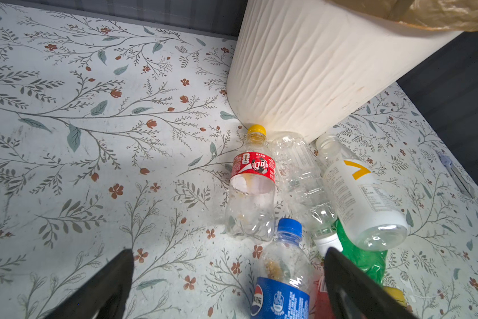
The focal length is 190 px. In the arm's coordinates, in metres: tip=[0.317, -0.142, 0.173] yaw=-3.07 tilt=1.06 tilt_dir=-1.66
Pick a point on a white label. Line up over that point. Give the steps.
White label: pixel (358, 193)
Going straight down, the gripper lands at: (188, 274)
Offset right in the picture ≈ 0.199 m
Offset up in the picture ≈ 0.081 m
Picture right, in the arm's axes = (cos(yaw), sin(yaw)) = (cos(-3.07), sin(-3.07)) = (-0.997, -0.072)
Picture up, in the arm's axes = (-sin(yaw), cos(yaw)) = (0.072, -0.997)
Move = offset right × picture right + offset up × picture up = 0.199 × (-0.997, -0.072) + 0.081 × (0.072, -0.997) = (-0.193, -0.095) m
New position = tip + move = (0.317, -0.142) + (-0.193, -0.095) = (0.124, -0.237) m
Length of the move = √((-0.193)² + (-0.095)²) = 0.215 m
Lined up already (within 0.02 m)? 0.215 ≥ 0.02, so no
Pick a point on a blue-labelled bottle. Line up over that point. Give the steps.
Blue-labelled bottle: pixel (283, 288)
Going straight down, the gripper lands at: (188, 274)
Offset right in the picture ≈ 0.090 m
Offset up in the picture ≈ -0.013 m
Picture right, in the arm's axes = (cos(yaw), sin(yaw)) = (cos(-3.07), sin(-3.07)) = (-0.997, -0.072)
Picture up, in the arm's axes = (-sin(yaw), cos(yaw)) = (0.072, -0.997)
Move = offset right × picture right + offset up × picture up = 0.090 × (-0.997, -0.072) + (-0.013) × (0.072, -0.997) = (-0.091, 0.006) m
New position = tip + move = (0.317, -0.142) + (-0.091, 0.006) = (0.226, -0.136) m
Length of the move = √((-0.091)² + 0.006²) = 0.091 m
Lined up already (within 0.02 m)? 0.091 ≥ 0.02, so no
